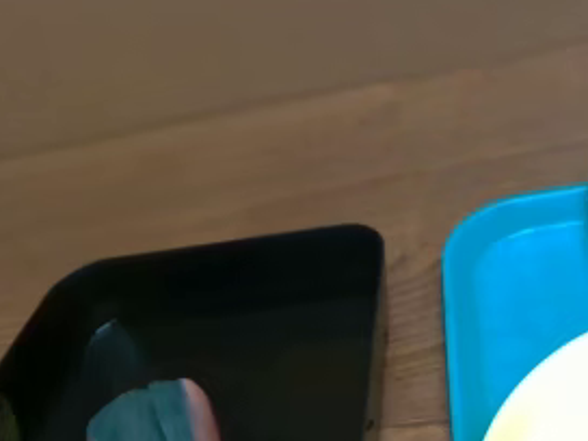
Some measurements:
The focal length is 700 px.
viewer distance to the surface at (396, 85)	59.5 centimetres
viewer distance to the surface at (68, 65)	66.2 centimetres
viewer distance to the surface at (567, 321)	31.3 centimetres
